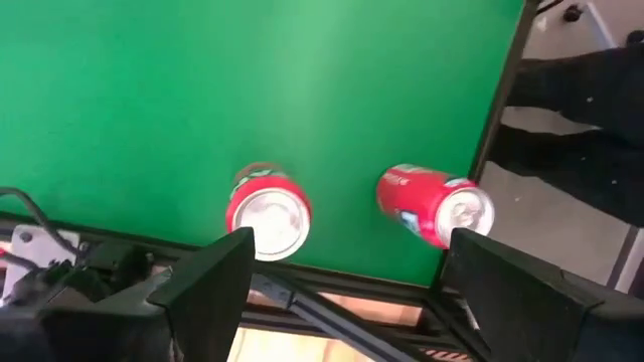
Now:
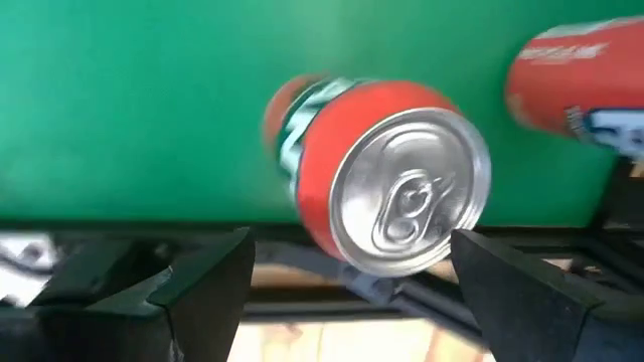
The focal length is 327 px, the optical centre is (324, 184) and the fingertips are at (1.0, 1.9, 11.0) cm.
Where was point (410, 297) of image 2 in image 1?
[303, 307]
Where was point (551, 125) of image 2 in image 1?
[392, 215]
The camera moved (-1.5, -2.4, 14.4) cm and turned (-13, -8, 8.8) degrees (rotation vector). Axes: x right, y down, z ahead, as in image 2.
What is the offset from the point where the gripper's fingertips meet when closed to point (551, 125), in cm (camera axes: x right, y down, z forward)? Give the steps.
Match in image 1: (392, 215)
Lens distortion: small
Without the rotation = (392, 215) rotated by (13, 8, -8.8) degrees = (441, 125)
Shift in x = 441 - 551 = -110 px
Pixels from centre = 441 - 324 = 117 px
Depth = (focal length · move right - pixels from centre · move ahead) / shift = (327 · (-1.5) - 117 · 14.4) / (-110) = (-490.5 - 1684.8) / (-110) = -2175.3 / (-110) = 19.8 cm
Right of the camera ≈ 14.0 cm
Down from the camera ≈ -3.6 cm
Offset = (right, down, depth) - fingertips = (14.0, -3.6, 19.8) - (1.0, 1.9, 11.0) = (13.0, -5.5, 8.8) cm
Between the fingers? no
